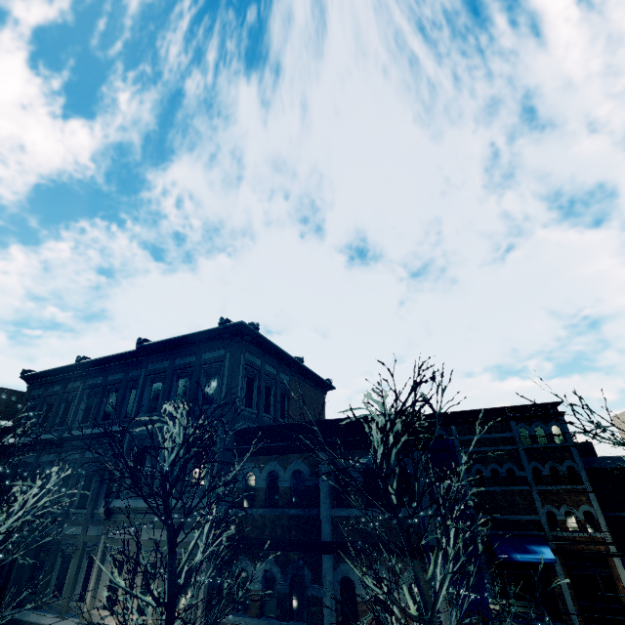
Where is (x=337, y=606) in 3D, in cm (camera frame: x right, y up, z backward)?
(70, -827, -877)

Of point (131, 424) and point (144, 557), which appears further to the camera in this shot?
point (131, 424)

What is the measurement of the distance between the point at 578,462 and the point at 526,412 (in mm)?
3838

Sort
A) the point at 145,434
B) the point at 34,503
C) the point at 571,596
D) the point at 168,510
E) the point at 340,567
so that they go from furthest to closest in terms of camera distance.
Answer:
the point at 571,596 > the point at 34,503 > the point at 145,434 > the point at 340,567 > the point at 168,510

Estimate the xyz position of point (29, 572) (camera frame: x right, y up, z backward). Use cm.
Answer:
(-1160, -1068, -1282)

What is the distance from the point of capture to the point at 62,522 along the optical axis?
45.0 feet

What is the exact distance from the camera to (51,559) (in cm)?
1312

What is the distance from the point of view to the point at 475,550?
8164mm

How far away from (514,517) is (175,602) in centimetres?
2237

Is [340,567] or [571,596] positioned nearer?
[340,567]

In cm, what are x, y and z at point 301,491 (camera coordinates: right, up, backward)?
(-38, -610, -1064)

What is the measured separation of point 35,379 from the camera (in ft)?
62.3

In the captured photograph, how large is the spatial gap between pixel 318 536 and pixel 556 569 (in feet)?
62.2

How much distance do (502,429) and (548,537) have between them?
21.1 feet

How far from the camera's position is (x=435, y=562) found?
6020 millimetres

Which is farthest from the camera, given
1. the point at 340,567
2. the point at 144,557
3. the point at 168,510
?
the point at 340,567

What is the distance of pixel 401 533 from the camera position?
6156mm

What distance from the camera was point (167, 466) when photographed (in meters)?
7.76

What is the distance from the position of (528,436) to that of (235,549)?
70.1 feet

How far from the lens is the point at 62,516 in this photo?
13875 millimetres

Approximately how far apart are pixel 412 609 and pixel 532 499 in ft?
66.3

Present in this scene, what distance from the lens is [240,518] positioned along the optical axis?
10.9m
